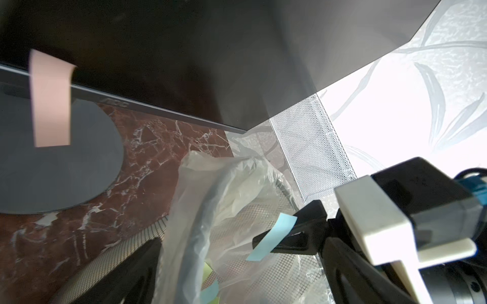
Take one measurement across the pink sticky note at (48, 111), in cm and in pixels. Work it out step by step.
True size ≈ 6.7 cm
Edge pixels: (46, 146), (52, 56)
Size in pixels = √((52 − 46)² + (146 − 56)²) = 90 px
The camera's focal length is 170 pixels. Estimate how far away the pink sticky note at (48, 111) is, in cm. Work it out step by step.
Distance = focal length × true size ÷ size in pixels = 170 × 6.7 ÷ 90 = 12.7 cm
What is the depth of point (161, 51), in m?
0.139
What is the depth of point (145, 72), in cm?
15.2
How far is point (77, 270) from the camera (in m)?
0.225
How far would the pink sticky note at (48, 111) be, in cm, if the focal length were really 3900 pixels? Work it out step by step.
Distance = focal length × true size ÷ size in pixels = 3900 × 6.7 ÷ 90 = 290.3 cm
